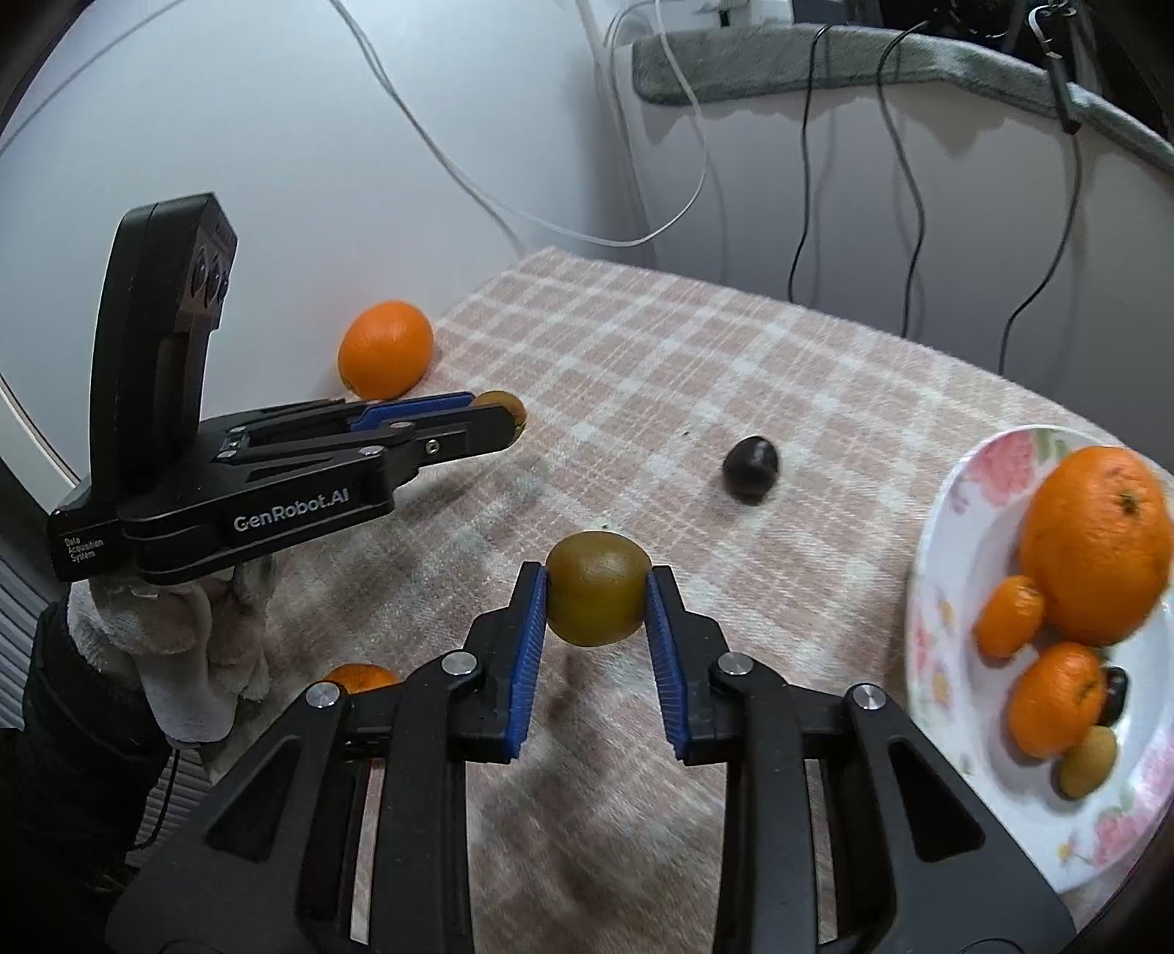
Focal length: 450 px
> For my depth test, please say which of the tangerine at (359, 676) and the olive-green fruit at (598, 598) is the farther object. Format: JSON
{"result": "tangerine"}
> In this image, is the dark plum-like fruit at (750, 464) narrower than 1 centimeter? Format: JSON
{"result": false}
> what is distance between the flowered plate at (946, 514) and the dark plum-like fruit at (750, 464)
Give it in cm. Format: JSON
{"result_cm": 7.9}
